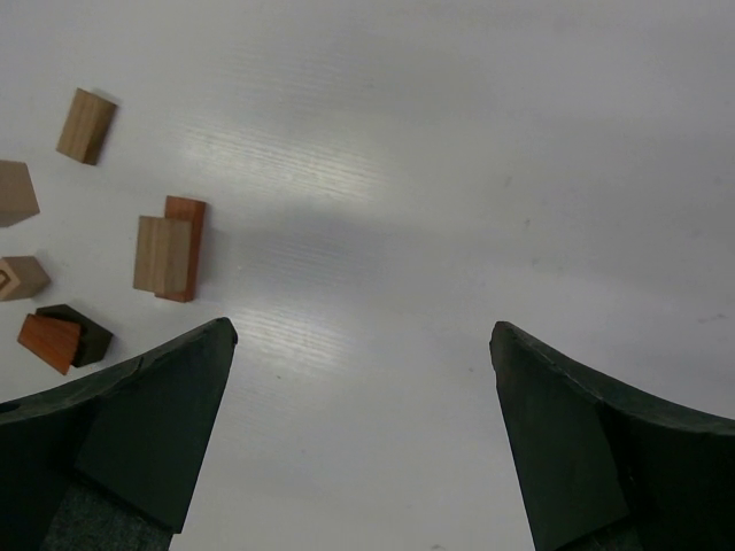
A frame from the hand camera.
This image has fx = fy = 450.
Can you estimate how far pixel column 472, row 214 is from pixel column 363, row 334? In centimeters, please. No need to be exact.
Straight-line distance, pixel column 363, row 334 to pixel column 472, row 214: 13 centimeters.
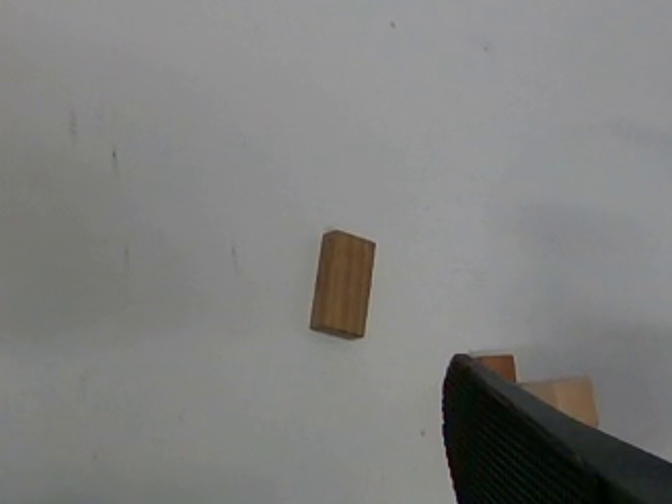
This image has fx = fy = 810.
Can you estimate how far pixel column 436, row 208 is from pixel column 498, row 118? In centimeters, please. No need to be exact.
Straight-line distance, pixel column 498, row 118 to pixel column 436, row 208: 9 centimeters.
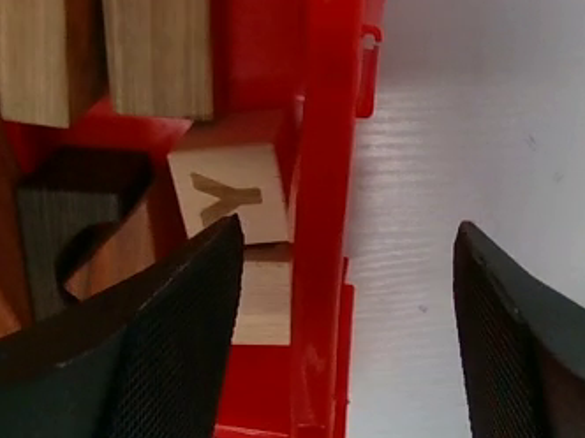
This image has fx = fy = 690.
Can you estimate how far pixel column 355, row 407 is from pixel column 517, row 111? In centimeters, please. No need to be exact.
Straight-line distance, pixel column 517, row 111 to pixel column 355, row 407: 13 centimeters.
